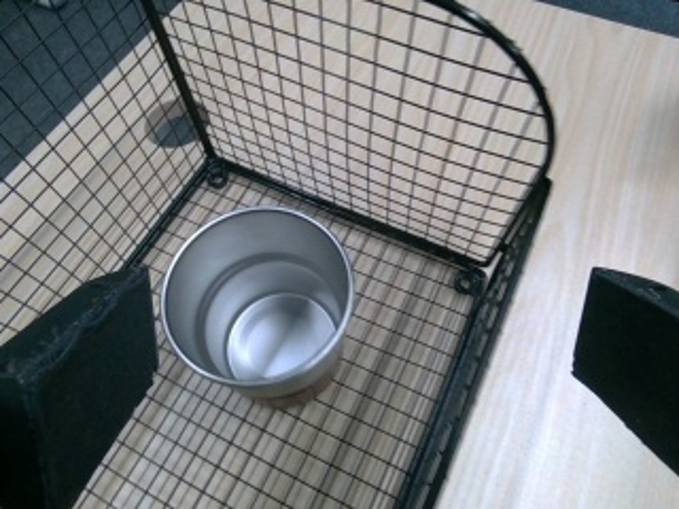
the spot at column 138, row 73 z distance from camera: 38 cm
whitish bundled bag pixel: not in this picture
